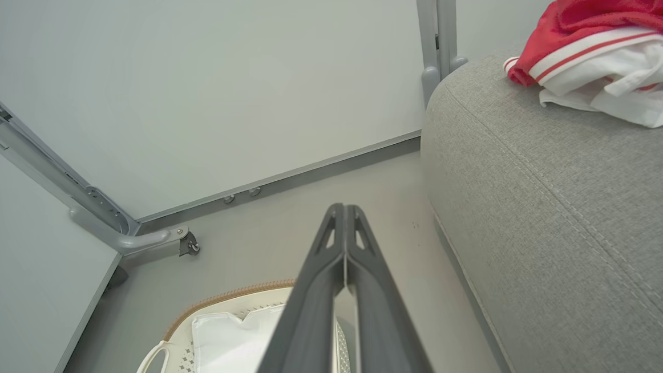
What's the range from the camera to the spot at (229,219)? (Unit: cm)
86.2cm, roughly.
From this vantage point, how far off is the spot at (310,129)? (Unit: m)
About 0.728m from the camera.
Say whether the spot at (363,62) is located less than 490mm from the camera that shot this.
no
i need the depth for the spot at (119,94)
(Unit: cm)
It's about 62.9cm away.
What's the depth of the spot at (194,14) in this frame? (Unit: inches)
Around 21.5in.
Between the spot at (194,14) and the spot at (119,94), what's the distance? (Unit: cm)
Roughly 26.4cm in a straight line.
